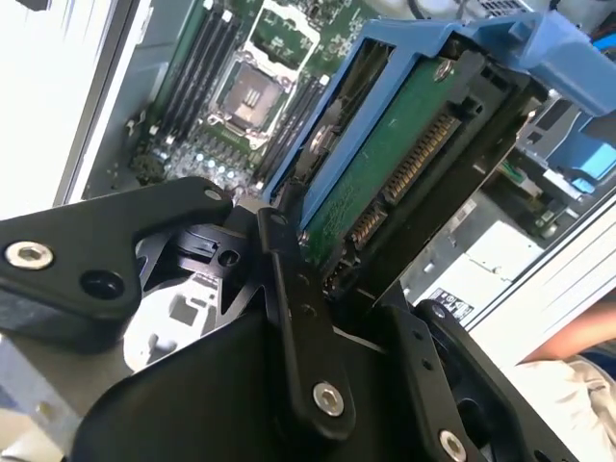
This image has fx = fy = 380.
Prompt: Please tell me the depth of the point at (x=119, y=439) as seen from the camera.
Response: 5.4 cm.

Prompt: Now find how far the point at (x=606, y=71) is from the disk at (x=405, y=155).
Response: 4.3 cm.

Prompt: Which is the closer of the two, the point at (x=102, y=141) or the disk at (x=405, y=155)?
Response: The disk at (x=405, y=155).

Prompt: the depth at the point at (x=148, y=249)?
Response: 9.6 cm.

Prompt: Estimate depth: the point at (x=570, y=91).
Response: 7.7 cm.

